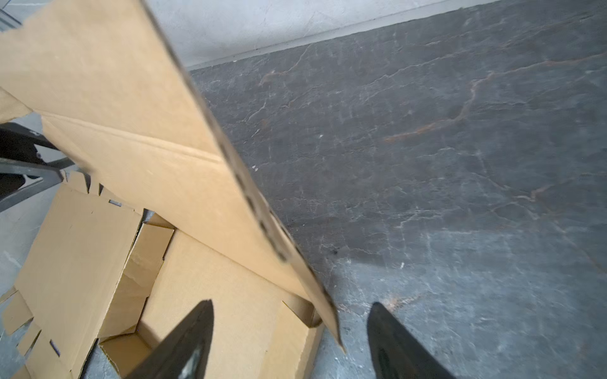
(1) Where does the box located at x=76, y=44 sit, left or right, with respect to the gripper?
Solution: Left
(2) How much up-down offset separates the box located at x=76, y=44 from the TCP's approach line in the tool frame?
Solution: 9.5 centimeters up
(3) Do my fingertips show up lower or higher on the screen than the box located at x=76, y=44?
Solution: Lower
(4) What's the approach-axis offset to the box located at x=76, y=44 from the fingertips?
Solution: 1.0 centimeters
